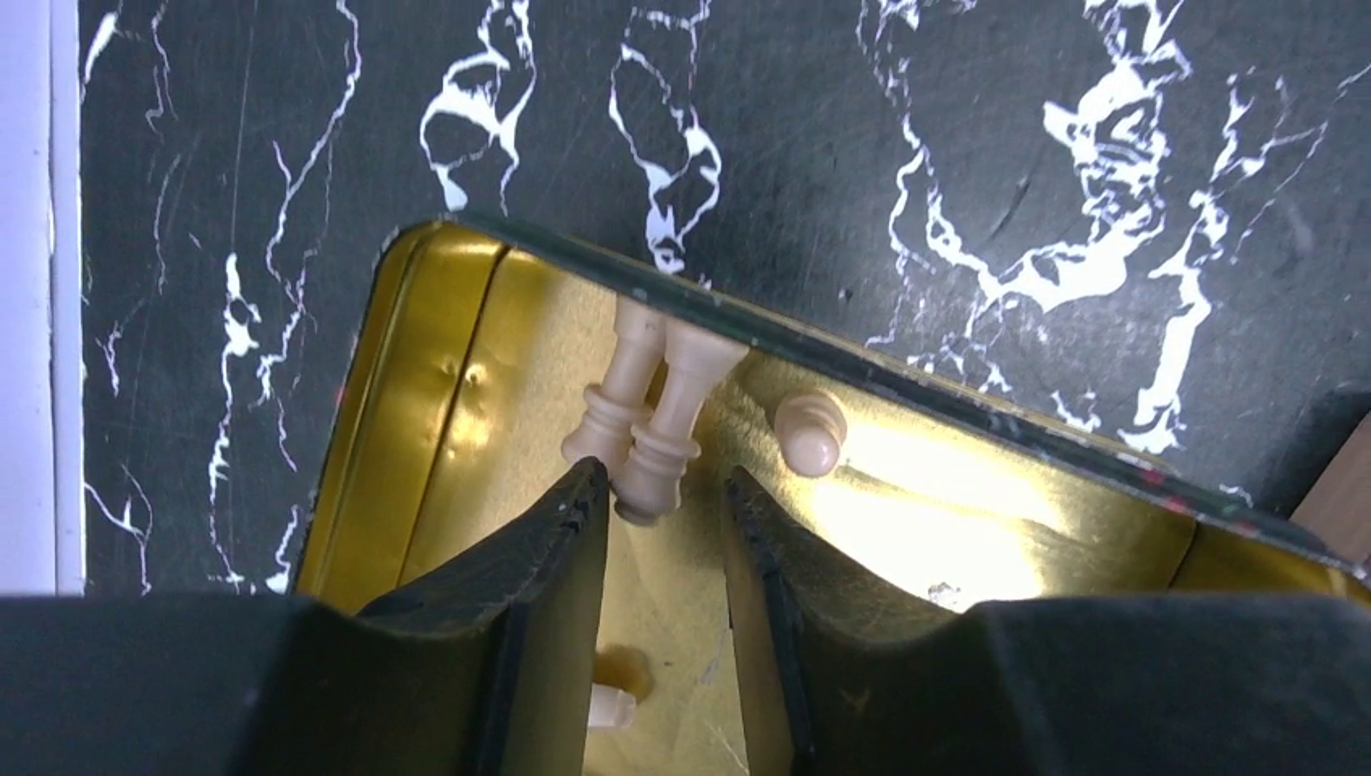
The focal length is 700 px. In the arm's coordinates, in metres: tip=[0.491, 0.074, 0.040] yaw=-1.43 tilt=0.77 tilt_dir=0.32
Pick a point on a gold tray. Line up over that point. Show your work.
Gold tray: at (978, 521)
Going straight down, the gripper lands at: (661, 477)
Offset right in the picture ~ 0.069 m
Offset up in the picture ~ -0.012 m
Picture right, in the arm's axes = (cos(yaw), sin(yaw)) = (cos(-1.43), sin(-1.43)) = (0.140, -0.990)
Picture up, in the arm's axes = (-sin(yaw), cos(yaw)) = (0.990, 0.140)
Move = offset right * picture right + offset up * picture up = 0.069 * (0.140, -0.990) + (-0.012) * (0.990, 0.140) = (-0.002, -0.070) m
Target = tip + move = (0.491, 0.074) + (-0.002, -0.070) = (0.489, 0.004) m
Length of the move = sqrt((-0.002)**2 + (-0.070)**2) = 0.070 m
Already lined up (within 0.02 m)? 0.070 >= 0.02, so no
